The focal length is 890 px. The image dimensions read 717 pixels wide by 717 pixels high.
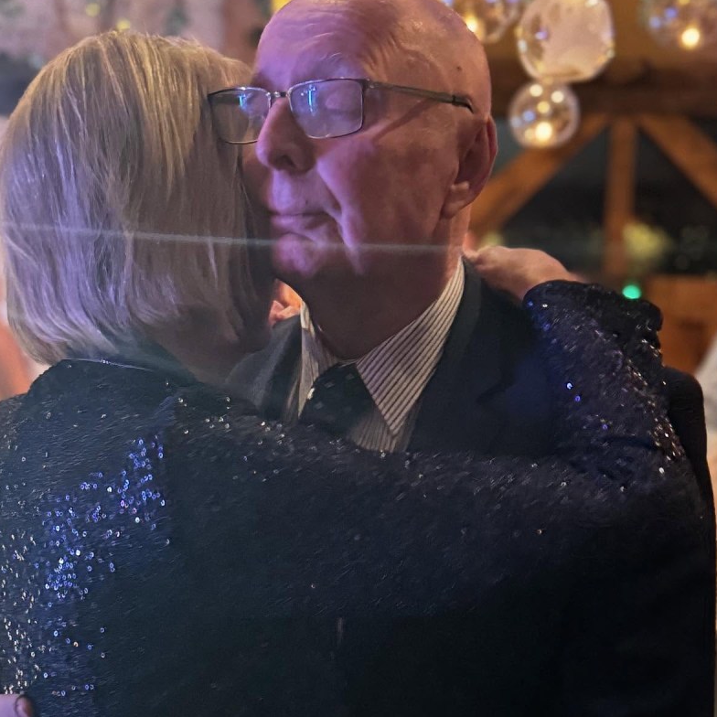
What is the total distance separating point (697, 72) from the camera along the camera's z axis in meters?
4.09

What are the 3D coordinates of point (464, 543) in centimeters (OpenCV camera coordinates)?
(7, 12, 58)

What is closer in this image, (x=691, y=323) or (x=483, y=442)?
(x=483, y=442)

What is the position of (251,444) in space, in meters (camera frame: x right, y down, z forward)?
(-0.07, 0.06, 0.58)

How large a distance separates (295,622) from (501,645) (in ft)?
0.48

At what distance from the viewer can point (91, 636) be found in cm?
59

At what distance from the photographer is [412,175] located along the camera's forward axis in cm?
65

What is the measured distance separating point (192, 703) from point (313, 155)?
1.26 feet

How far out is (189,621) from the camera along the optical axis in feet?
1.93

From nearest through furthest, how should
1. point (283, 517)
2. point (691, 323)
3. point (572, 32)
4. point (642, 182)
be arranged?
point (283, 517)
point (572, 32)
point (691, 323)
point (642, 182)

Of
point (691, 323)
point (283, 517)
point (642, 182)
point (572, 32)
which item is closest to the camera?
point (283, 517)

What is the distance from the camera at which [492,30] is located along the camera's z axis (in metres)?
1.46

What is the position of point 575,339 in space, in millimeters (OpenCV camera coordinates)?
(158, -14, 651)

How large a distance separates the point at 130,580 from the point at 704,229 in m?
4.76

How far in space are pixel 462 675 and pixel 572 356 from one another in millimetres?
240

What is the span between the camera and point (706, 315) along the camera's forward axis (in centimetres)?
414

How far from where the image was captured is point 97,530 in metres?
0.58

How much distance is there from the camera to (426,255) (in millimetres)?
678

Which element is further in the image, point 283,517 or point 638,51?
point 638,51

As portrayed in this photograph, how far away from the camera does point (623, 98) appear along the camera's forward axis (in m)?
4.17

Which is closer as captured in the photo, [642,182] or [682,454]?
[682,454]

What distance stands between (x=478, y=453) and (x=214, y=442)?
0.19m

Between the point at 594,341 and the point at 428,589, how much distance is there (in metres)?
0.22
